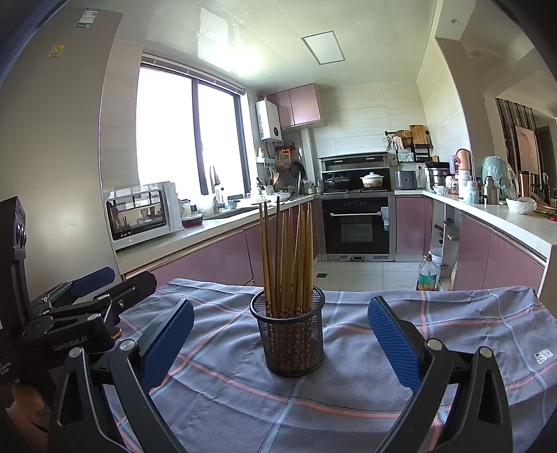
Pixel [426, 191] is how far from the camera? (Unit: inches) 67.6 inches from the camera.
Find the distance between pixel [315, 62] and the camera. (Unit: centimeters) About 169.3 centimeters from the camera.
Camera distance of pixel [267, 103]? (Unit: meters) The camera is 2.320 meters from pixel [267, 103].
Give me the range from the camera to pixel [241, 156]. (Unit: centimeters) About 239.5 centimeters from the camera.
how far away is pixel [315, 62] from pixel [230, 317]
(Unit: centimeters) I get 251.3 centimeters.
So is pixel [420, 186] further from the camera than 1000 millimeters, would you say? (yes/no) yes
